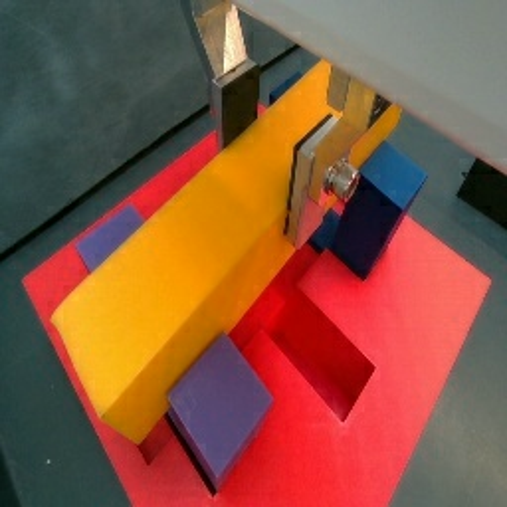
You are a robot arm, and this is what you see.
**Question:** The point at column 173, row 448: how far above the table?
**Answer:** It's 5.3 centimeters up.

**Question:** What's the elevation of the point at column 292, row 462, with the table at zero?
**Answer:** Its height is 5.3 centimeters.

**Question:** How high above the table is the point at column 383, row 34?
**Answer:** Its height is 20.4 centimeters.

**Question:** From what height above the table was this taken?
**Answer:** The camera is at 22.8 centimeters.

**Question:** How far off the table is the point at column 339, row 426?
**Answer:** Its height is 5.2 centimeters.

